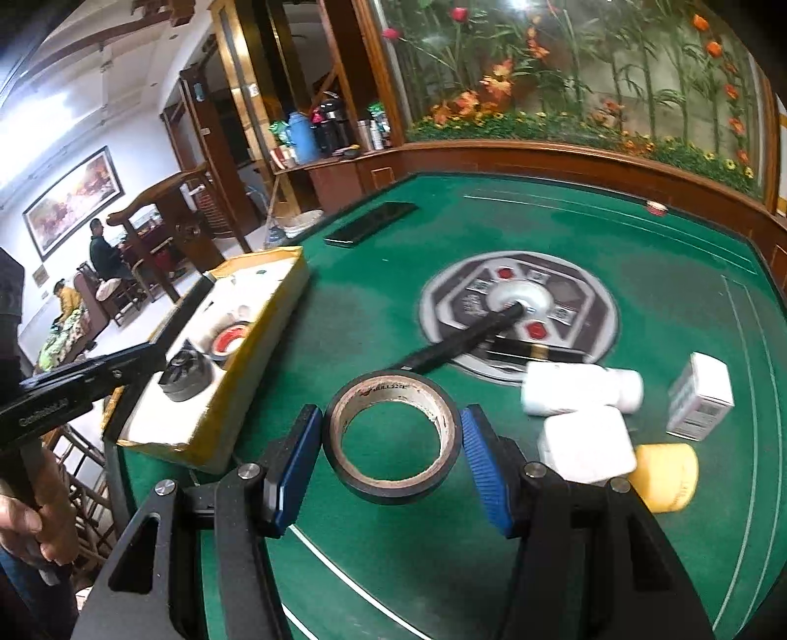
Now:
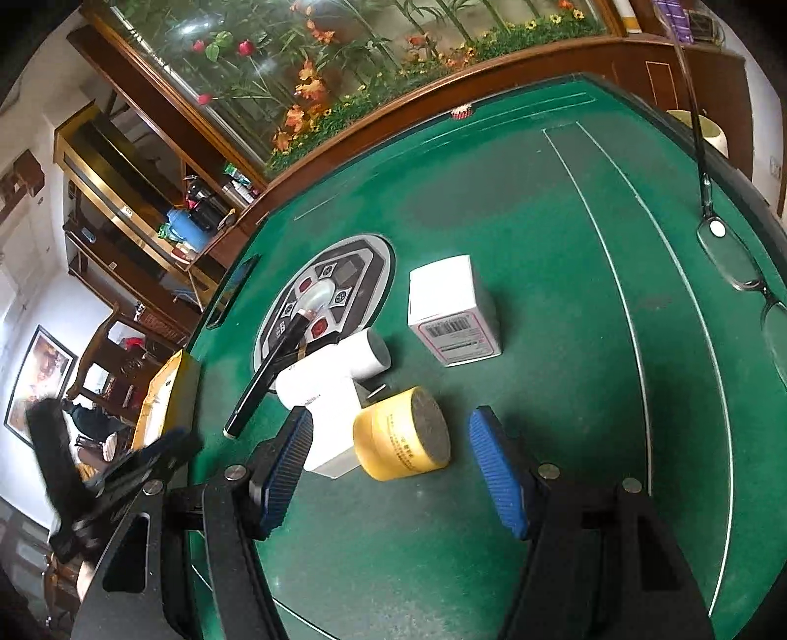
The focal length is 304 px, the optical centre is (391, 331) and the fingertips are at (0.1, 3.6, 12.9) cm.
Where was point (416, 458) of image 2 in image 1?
[679, 502]
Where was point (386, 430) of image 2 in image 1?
[679, 475]
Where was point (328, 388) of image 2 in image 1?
[588, 408]
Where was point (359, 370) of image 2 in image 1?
[623, 405]
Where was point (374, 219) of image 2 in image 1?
[586, 257]
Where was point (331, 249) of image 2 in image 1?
[536, 256]
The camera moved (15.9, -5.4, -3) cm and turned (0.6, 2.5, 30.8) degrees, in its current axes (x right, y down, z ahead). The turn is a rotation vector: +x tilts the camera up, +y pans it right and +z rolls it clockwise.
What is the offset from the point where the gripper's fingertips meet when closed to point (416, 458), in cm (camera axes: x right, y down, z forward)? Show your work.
In image 1: (679, 502)
Lens distortion: too large to triangulate
Depth by eye ≈ 11.7 cm
Right of the camera ≈ 1.0 cm
Down from the camera ≈ 5.2 cm
Offset = (right, down, depth) - fingertips = (1.0, 5.2, 11.7) - (0.1, 3.6, 12.9) = (0.9, 1.6, -1.2) cm
Between the fingers? maybe
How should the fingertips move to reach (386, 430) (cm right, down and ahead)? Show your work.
In image 1: (679, 475)
Lens distortion: too large to triangulate
Depth by eye ≈ 12.4 cm
Right of the camera ≈ -0.2 cm
Down from the camera ≈ 4.2 cm
Offset = (right, down, depth) - fingertips = (-0.2, 4.2, 12.4) - (0.1, 3.6, 12.9) = (-0.3, 0.6, -0.5) cm
Between the fingers? yes
